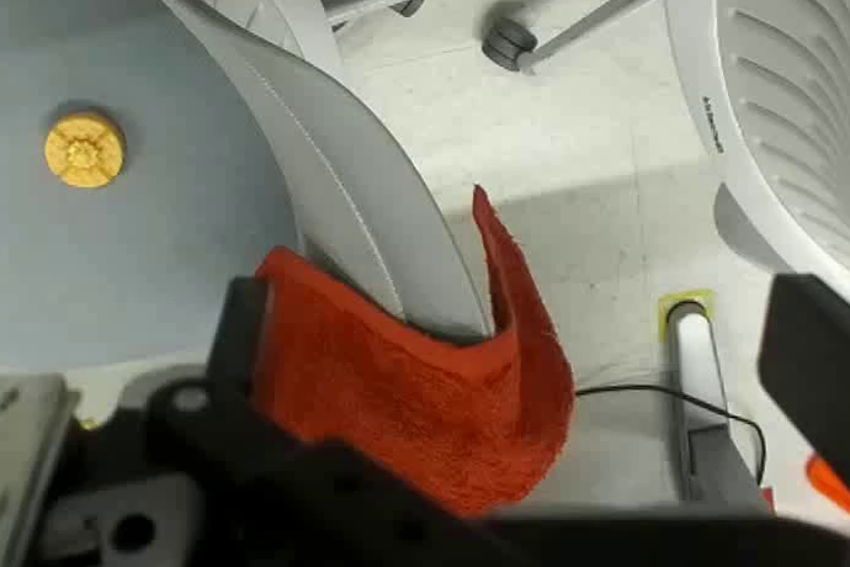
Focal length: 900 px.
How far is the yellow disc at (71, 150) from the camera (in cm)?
80.9
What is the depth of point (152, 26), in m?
0.803
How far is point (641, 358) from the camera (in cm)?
151.9
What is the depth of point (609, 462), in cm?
161.7
